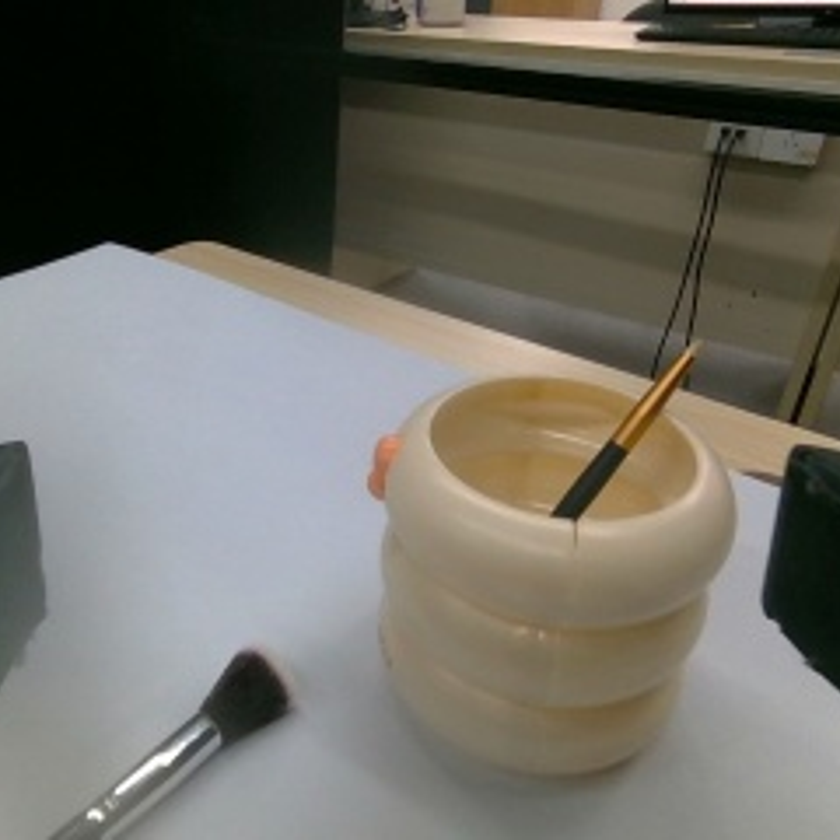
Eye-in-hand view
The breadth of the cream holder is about 93 millimeters.
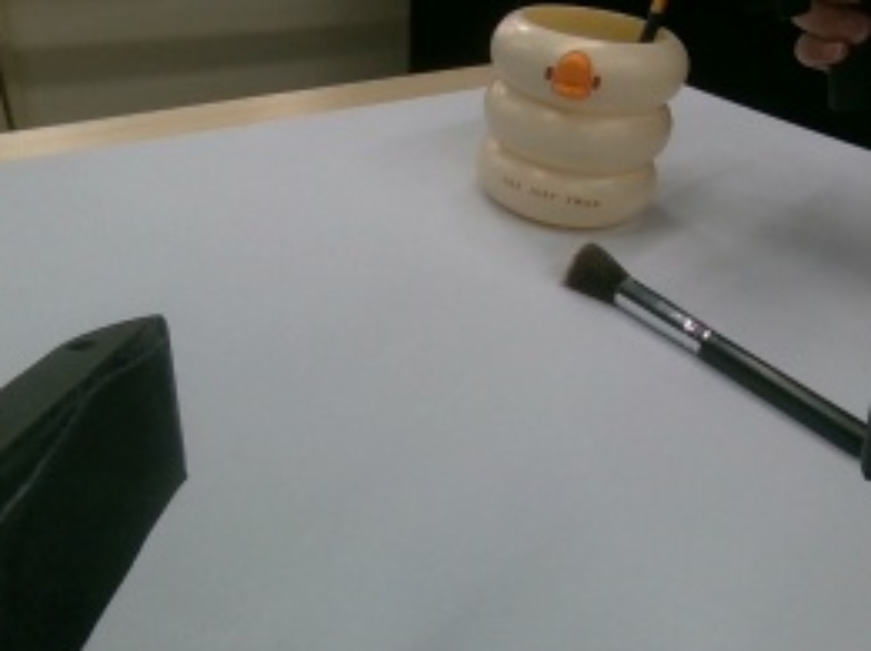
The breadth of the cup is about 95 millimeters.
